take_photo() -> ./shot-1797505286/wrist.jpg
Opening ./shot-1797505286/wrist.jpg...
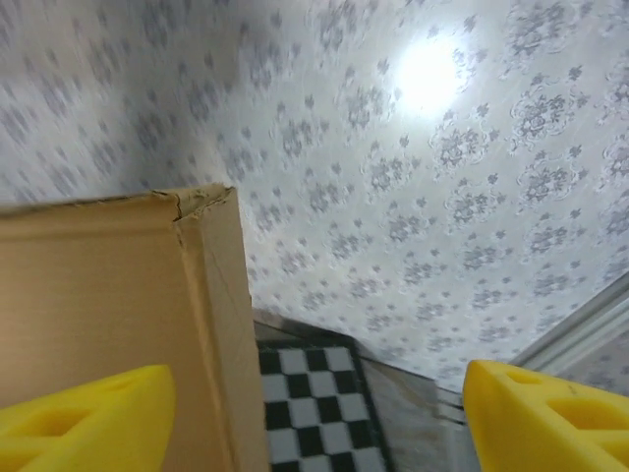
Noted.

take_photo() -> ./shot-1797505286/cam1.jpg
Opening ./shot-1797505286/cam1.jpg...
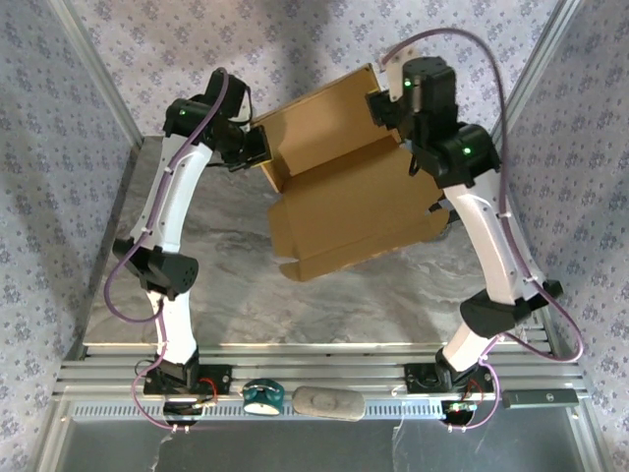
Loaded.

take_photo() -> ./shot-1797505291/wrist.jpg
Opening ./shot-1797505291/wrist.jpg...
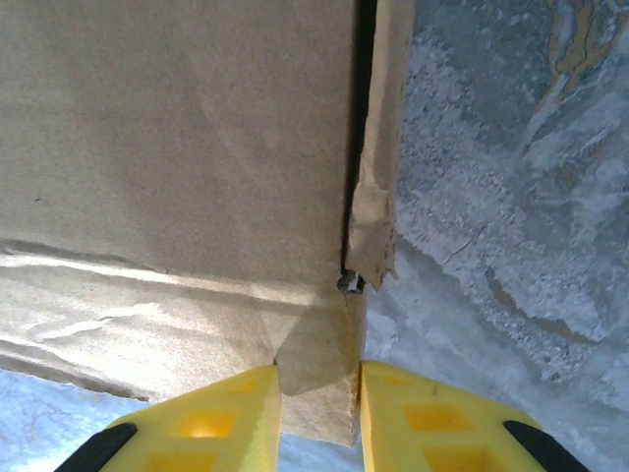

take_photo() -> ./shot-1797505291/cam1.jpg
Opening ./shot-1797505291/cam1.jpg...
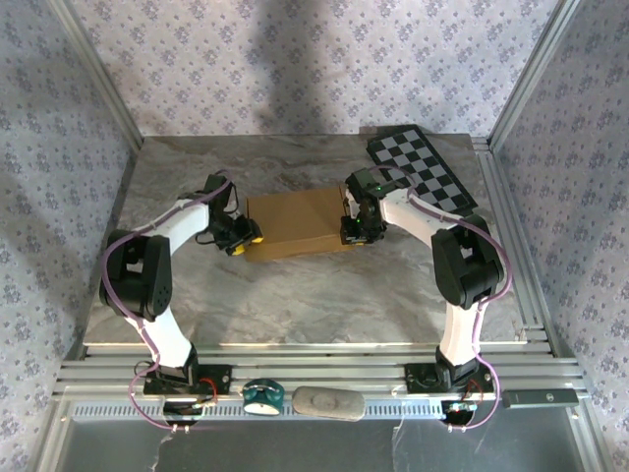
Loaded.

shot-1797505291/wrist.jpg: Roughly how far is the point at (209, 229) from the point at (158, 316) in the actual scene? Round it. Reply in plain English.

A string stretched from the point at (209, 229) to the point at (158, 316) would measure 0.04 m.

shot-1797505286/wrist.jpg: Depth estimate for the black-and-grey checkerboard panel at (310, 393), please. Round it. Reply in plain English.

The black-and-grey checkerboard panel at (310, 393) sits 0.57 m from the camera.

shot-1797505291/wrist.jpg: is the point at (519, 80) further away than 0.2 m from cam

No

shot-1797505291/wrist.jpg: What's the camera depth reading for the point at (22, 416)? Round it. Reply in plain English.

Judging by eye, the point at (22, 416) is 0.20 m from the camera.

